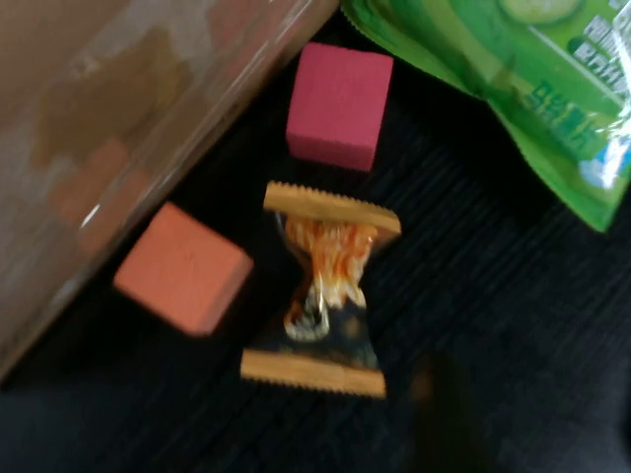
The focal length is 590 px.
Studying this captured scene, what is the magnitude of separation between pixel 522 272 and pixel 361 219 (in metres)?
0.09

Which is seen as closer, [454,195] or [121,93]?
[121,93]

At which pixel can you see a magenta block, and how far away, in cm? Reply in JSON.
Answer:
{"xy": [340, 104], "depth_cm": 23.3}

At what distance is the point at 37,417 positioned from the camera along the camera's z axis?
259 mm

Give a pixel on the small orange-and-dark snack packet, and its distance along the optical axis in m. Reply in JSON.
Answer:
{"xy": [322, 290], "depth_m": 0.217}

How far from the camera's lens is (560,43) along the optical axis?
0.24 m

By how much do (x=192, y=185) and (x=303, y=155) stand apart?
0.05m

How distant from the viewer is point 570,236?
0.866 feet

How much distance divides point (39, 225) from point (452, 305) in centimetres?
16.6

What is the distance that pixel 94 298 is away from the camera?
0.27m

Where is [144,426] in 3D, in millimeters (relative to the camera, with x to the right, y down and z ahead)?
(-71, 77, 255)

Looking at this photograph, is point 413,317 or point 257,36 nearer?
point 257,36

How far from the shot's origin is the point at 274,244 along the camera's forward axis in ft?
0.87

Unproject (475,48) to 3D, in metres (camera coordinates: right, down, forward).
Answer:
(0.066, -0.080, 0.243)

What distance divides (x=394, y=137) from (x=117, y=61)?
0.472 feet

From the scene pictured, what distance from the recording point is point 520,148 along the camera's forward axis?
10.00 inches

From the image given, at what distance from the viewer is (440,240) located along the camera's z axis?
0.26 metres

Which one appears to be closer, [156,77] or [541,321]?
[156,77]

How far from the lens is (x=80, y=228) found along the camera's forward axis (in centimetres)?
20.6

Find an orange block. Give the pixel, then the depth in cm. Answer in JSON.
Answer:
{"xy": [182, 267], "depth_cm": 22.0}
